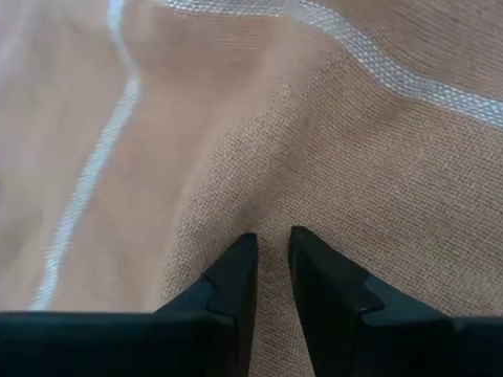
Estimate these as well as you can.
**Which vertical adjustment, up or down in the camera picture, aims the jaws straight at the towel near (270,214)?
Options: down | up**
up

**distance from camera to the towel near (270,214)?
Options: 10.6 cm | 6.9 cm | 16.2 cm | 4.5 cm**
10.6 cm

